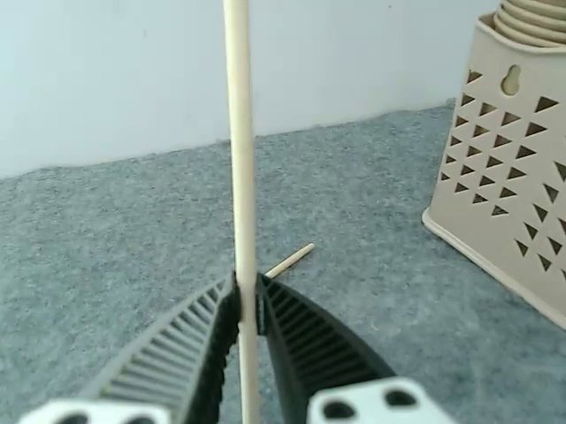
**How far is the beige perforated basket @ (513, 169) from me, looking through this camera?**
~25.0 cm

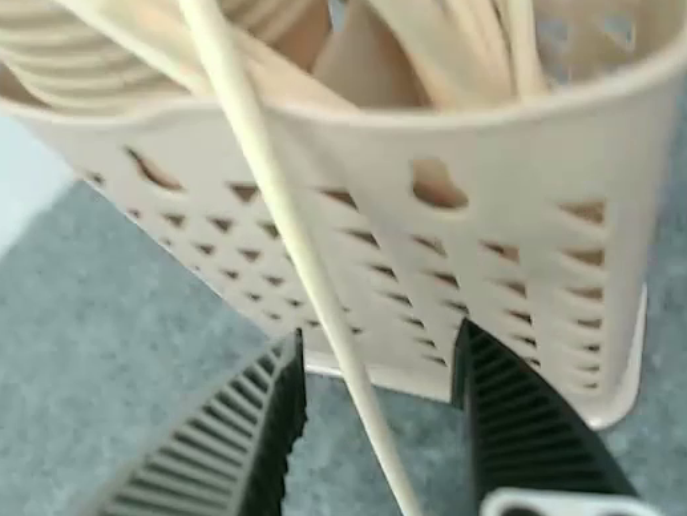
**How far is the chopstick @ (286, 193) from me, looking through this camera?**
~11.0 cm

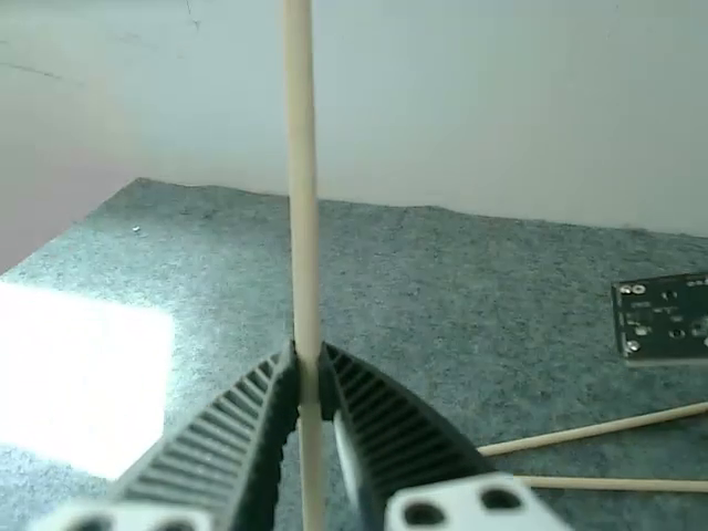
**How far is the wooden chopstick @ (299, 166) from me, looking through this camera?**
~10.9 cm

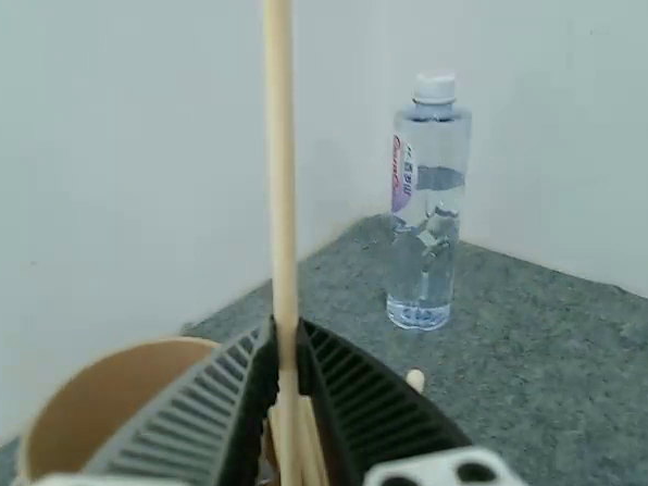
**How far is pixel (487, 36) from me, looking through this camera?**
~50.9 cm

